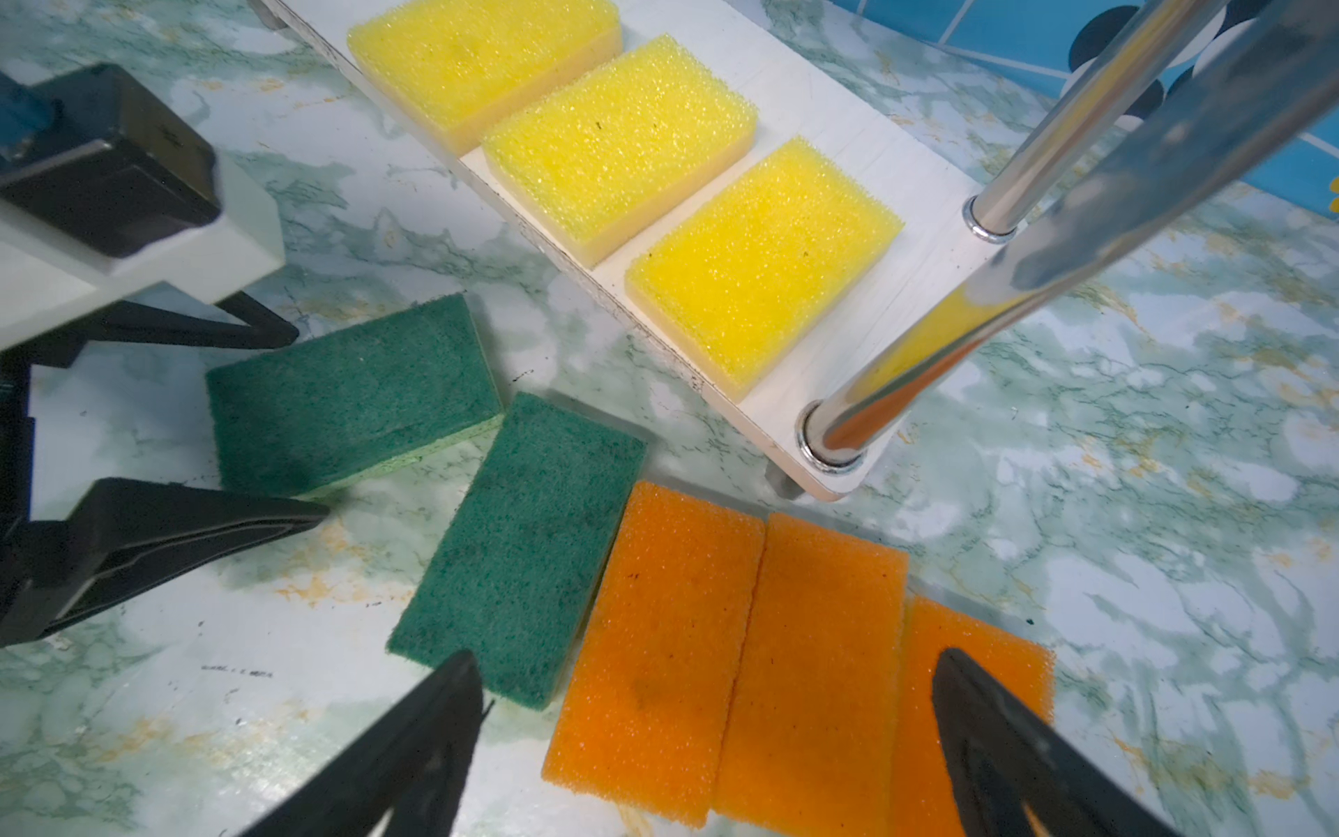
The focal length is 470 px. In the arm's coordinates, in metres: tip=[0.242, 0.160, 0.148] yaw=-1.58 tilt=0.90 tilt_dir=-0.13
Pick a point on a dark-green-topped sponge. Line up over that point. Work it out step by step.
Dark-green-topped sponge: at (499, 602)
Spot straight below the gripper: (662, 651)
Offset right in the picture: about -0.070 m
Offset up in the picture: about 0.017 m
Picture right, in the arm's axes = (cos(yaw), sin(yaw)) = (cos(-1.58), sin(-1.58)) = (-0.009, -1.000)
Picture up, in the arm's axes = (-sin(yaw), cos(yaw)) = (1.000, -0.009)
Move = offset right * picture right + offset up * picture up = -0.070 * (-0.009, -1.000) + 0.017 * (1.000, -0.009) = (0.018, 0.070) m
Goal = tip + move = (0.242, 0.160) + (0.018, 0.070) = (0.260, 0.230) m
Distance to move = sqrt(0.018^2 + 0.070^2) = 0.072 m
Lined up to begin with (within 0.02 m)? 0.072 >= 0.02, so no
